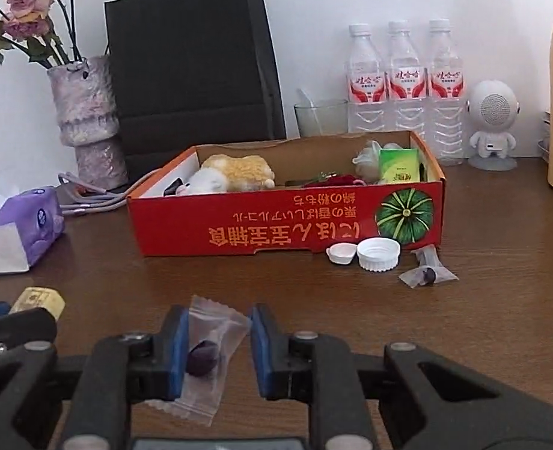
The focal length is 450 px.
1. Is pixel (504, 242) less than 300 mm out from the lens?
No
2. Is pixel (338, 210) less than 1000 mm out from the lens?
Yes
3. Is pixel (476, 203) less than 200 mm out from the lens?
No
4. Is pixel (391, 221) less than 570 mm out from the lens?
Yes
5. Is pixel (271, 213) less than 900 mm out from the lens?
Yes
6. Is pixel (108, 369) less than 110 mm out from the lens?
Yes
